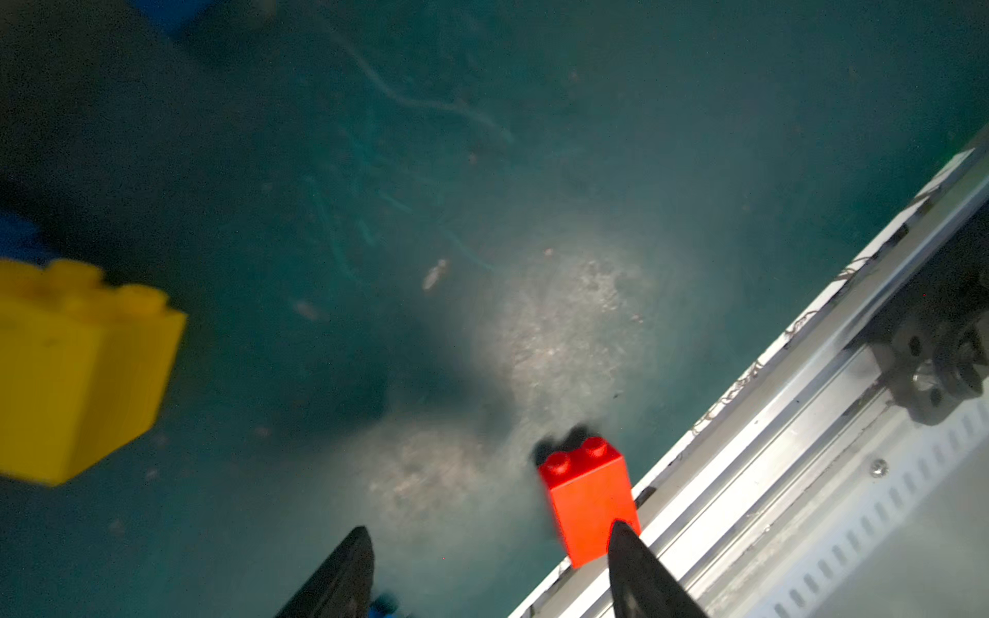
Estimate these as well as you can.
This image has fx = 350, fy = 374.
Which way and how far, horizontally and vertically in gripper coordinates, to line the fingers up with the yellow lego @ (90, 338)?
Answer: left by 9.4cm and up by 4.9cm
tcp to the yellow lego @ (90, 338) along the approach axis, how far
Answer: 1.2cm
